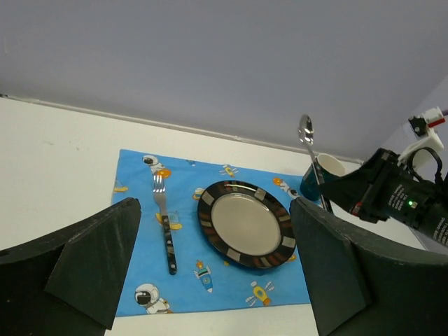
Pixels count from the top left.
Q: Would the plate go between two walls 52 cm apart?
A: Yes.
Q: What is the distance between the camera and the spoon? Answer in cm.
A: It's 50.6 cm away.
Q: Which of the placemat and the dark green mug is at the front, depth-wise?
A: the placemat
Q: what is distance of the plate to the camera
Answer in cm.
A: It's 58.7 cm away.
